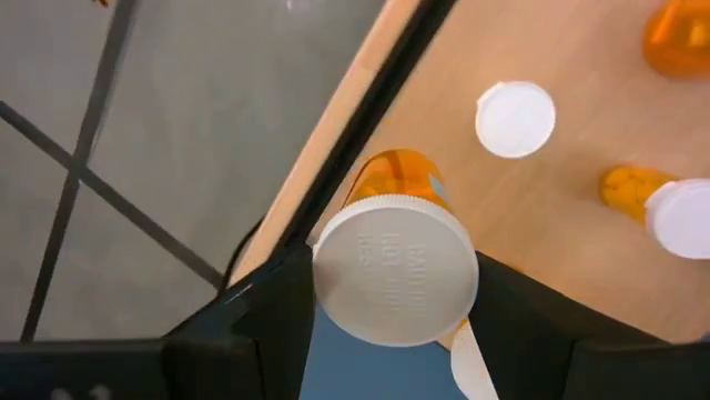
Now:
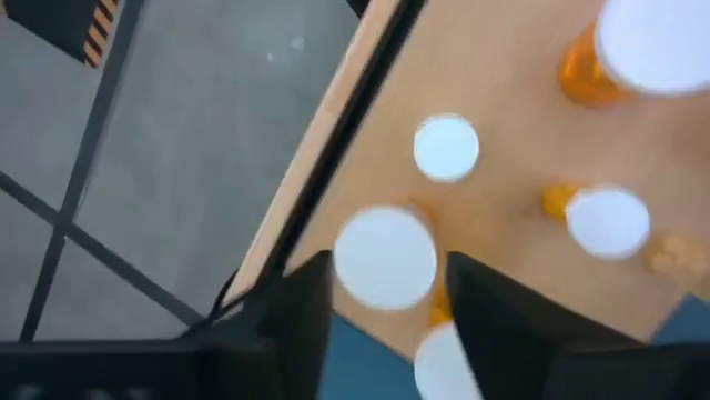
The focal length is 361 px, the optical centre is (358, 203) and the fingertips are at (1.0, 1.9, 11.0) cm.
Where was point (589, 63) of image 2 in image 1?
[688, 24]
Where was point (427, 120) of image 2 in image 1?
[495, 85]
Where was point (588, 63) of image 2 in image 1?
[687, 24]
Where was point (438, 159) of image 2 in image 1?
[505, 134]
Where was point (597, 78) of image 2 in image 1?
[697, 43]
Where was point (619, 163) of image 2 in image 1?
[702, 149]
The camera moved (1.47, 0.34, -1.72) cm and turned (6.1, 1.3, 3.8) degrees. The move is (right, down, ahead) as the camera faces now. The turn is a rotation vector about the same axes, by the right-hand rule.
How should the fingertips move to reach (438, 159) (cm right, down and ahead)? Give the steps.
Same point in image 1: (505, 134)
Lens distortion: small
Corrected for the turn = (505, 134) rotated by (-6.1, -1.3, -3.8) degrees = (490, 165)
Shift in x = 490 - 438 = 52 px
Pixels from centre = 490 - 358 = 132 px
Depth = (focal length * move right - pixels from centre * move ahead) / shift = (361 * 1.47 - 132 * (-1.72)) / 52 = (530.67 - (-227.04)) / 52 = 757.71 / 52 = 14.6 cm
Right of the camera = (x - centre x) * depth / focal length = (438 - 358) * 14.6 / 361 = 3.2 cm
Down from the camera = (y - centre y) * depth / focal length = (159 - 203) * 14.6 / 361 = -1.8 cm
From the fingertips = (right, down, depth) - fingertips = (3.2, -1.8, 14.6) - (1.0, 1.9, 11.0) = (2.2, -3.7, 3.6) cm
Between the fingers? no
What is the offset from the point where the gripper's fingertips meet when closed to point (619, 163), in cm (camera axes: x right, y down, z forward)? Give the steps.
Same point in image 1: (702, 149)
Lens distortion: small
Corrected for the turn = (702, 149) rotated by (-6.1, -1.3, -3.8) degrees = (679, 167)
Shift in x = 679 - 619 = 60 px
Pixels from centre = 679 - 358 = 321 px
Depth = (focal length * move right - pixels from centre * move ahead) / shift = (361 * 1.47 - 321 * (-1.72)) / 60 = (530.67 - (-552.12)) / 60 = 1082.79 / 60 = 18.0 cm
Right of the camera ≈ 13.2 cm
Down from the camera ≈ -2.0 cm
From the fingertips = (right, down, depth) - fingertips = (13.2, -2.0, 18.0) - (1.0, 1.9, 11.0) = (12.2, -3.9, 7.0) cm
Between the fingers? no
